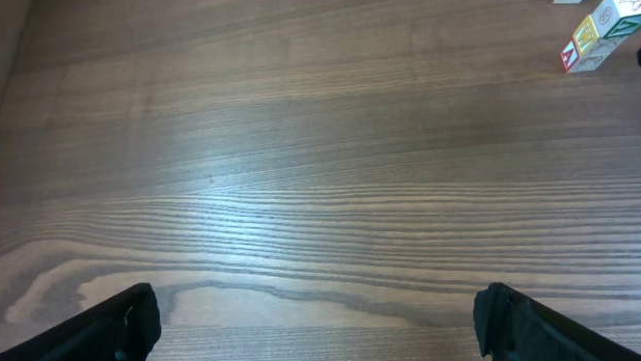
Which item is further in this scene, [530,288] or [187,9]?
[187,9]

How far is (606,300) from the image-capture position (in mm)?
309

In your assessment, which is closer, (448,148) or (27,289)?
(448,148)

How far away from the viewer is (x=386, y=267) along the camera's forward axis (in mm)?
354

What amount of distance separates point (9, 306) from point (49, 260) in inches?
2.70

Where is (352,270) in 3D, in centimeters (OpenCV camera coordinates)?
(3.4, 9.6, 36.0)

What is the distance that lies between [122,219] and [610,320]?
0.541 m

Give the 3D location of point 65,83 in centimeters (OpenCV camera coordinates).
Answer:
(-39.7, -15.1, 52.3)

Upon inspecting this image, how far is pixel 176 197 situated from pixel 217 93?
15.1 centimetres

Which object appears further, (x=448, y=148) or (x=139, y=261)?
(x=139, y=261)

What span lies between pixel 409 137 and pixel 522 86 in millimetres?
144

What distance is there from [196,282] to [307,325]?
5.44 inches

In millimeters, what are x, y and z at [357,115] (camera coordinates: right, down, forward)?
(45, -80, 415)

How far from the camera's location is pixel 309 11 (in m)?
0.479

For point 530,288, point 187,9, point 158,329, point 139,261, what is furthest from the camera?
point 187,9

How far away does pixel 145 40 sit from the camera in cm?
51.9

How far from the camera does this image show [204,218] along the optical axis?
16.11 inches

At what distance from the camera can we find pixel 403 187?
377 millimetres

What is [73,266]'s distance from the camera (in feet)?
1.384

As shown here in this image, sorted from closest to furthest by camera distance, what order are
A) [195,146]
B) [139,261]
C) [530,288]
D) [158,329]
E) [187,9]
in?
1. [158,329]
2. [530,288]
3. [139,261]
4. [195,146]
5. [187,9]

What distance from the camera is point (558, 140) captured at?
1.187 feet

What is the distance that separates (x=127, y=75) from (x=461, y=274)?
528mm

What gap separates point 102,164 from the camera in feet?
1.517
